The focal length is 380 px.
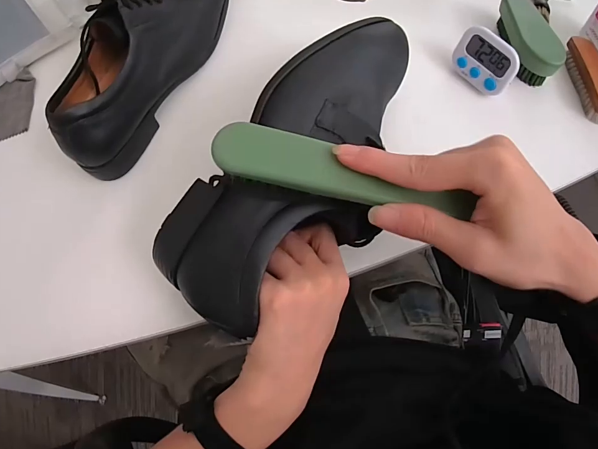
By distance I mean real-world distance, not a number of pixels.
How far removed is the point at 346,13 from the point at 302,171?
29.0cm

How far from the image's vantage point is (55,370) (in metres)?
0.95

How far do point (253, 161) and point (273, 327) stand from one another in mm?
104

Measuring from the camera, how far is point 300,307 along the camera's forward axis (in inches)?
9.49

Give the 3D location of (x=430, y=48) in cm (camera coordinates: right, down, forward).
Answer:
(15.3, -19.5, 38.0)

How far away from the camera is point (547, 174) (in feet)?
1.12

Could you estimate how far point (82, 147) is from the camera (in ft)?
0.96

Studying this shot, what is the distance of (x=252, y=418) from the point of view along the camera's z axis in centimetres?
24.0

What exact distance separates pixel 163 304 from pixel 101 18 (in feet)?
0.88

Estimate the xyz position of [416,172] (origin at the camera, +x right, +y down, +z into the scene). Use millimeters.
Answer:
(62, -27, 195)

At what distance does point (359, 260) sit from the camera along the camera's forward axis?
1.045ft

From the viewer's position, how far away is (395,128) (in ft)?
1.16

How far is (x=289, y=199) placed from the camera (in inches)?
9.68

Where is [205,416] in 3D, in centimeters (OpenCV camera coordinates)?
(-6.1, 13.3, 23.5)

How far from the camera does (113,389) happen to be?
978 millimetres
